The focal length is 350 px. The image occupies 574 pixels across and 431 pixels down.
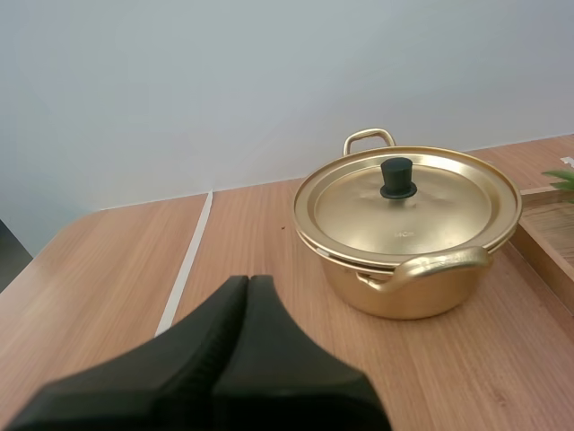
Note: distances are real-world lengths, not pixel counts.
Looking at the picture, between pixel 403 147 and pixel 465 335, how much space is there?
17.6 centimetres

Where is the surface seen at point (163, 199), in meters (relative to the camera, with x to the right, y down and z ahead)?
(-0.190, -0.022, 0.512)

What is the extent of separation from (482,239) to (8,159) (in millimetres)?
570

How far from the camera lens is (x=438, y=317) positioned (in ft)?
0.863

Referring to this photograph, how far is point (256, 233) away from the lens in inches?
15.77

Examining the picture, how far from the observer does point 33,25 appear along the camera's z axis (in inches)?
14.86

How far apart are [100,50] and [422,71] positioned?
1.235ft

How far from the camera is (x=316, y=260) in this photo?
0.343 metres

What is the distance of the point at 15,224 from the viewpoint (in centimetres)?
52.6

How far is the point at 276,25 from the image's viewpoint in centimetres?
38.6

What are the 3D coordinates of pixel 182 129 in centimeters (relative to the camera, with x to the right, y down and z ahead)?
(-14.4, -11.0, 45.2)

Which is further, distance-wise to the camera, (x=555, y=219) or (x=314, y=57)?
(x=314, y=57)

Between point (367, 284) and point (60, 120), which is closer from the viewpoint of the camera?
point (367, 284)

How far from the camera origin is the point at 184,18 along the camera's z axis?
37.8cm

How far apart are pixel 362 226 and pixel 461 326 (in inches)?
4.03

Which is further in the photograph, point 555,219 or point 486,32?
point 486,32

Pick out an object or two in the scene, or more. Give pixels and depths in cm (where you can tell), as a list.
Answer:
- pot [408,288]
- small knob [396,177]: 26.0 cm
- lid [430,211]: 25.2 cm

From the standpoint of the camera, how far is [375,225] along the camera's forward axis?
0.828ft
